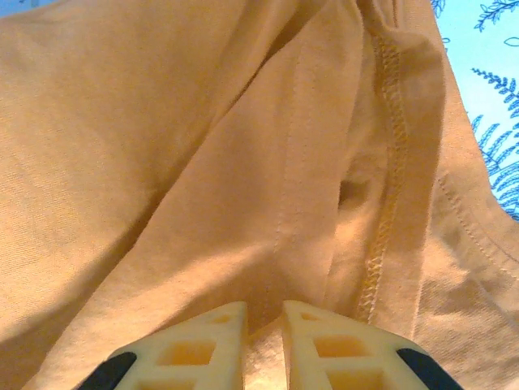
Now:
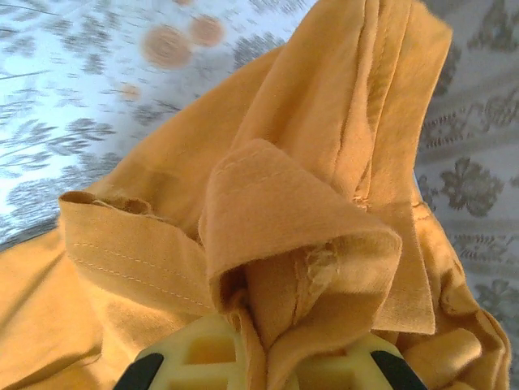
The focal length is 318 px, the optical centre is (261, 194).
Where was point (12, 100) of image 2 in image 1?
out of view
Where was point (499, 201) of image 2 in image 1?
out of view
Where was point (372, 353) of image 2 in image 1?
on the gripper
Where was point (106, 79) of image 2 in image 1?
out of view
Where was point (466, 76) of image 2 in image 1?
out of view
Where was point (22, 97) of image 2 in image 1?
out of view
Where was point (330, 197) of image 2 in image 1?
moved
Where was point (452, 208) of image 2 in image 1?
out of view
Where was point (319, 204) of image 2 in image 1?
moved
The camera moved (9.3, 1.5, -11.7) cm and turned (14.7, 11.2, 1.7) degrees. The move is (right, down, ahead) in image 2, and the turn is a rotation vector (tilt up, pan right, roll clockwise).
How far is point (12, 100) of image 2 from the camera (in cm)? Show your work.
Same point in image 1: out of view, so can't triangulate
Depth: about 23.2 cm
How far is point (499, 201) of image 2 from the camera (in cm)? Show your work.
Same point in image 1: out of view, so can't triangulate
Depth: about 32.1 cm
